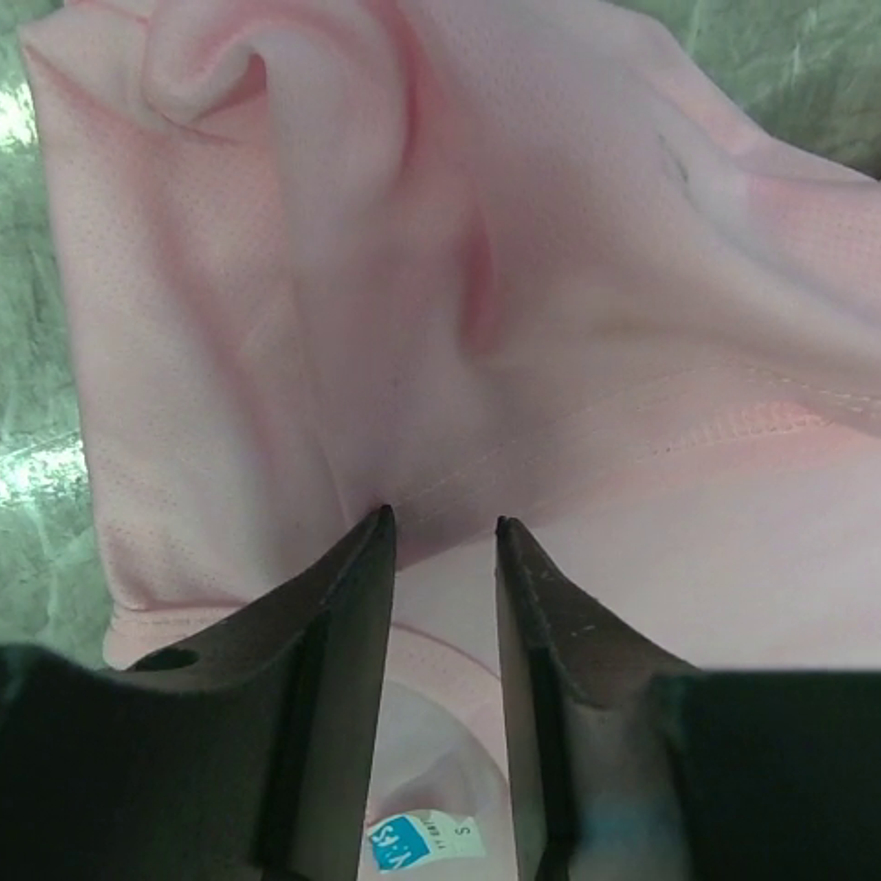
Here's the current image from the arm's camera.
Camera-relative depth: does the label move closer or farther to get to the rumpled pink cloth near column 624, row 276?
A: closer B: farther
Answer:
A
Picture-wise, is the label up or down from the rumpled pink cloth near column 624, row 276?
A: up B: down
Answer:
B
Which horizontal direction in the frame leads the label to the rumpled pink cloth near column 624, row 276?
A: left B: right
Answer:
B
